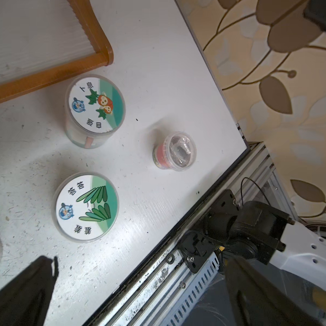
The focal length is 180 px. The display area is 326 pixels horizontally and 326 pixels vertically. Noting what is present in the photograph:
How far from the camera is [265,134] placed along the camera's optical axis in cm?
58.4

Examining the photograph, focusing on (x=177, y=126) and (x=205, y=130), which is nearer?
(x=177, y=126)

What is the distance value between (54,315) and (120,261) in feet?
0.379

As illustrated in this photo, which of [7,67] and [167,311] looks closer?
[7,67]

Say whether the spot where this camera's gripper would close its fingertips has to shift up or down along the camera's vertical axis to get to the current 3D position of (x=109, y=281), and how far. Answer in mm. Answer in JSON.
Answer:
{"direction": "down", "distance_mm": 139}

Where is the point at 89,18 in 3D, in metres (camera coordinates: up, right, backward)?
(0.239, -0.130, -0.306)

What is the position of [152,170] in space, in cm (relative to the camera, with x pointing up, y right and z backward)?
(-1.4, -2.4, -37.3)

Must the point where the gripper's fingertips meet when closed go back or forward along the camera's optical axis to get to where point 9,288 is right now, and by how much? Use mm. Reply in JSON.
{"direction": "back", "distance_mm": 31}

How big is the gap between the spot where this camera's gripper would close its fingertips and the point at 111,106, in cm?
21.0

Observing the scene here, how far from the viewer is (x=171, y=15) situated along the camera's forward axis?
0.458 meters

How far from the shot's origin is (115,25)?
36.8cm

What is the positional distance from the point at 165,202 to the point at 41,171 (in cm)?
23.4

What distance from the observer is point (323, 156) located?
51.8 cm

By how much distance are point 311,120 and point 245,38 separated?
9.95 inches

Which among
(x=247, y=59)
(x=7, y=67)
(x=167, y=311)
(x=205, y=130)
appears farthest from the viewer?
(x=247, y=59)

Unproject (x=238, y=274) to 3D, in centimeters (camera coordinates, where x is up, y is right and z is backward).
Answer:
(-4.9, 3.5, -9.0)

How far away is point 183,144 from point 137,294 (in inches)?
10.53

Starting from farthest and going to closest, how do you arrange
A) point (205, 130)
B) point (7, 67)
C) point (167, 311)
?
point (205, 130)
point (167, 311)
point (7, 67)

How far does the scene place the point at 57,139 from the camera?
0.924 feet

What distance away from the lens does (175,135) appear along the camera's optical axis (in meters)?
0.336

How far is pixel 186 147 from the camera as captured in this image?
0.348 m

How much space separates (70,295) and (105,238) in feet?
0.296

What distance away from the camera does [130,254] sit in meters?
0.326

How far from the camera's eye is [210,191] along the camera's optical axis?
45.3 cm

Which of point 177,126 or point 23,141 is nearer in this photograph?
point 23,141

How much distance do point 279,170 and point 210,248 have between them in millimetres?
359

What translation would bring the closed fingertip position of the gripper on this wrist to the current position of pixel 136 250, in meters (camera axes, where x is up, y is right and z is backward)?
(-0.100, -0.039, -0.239)
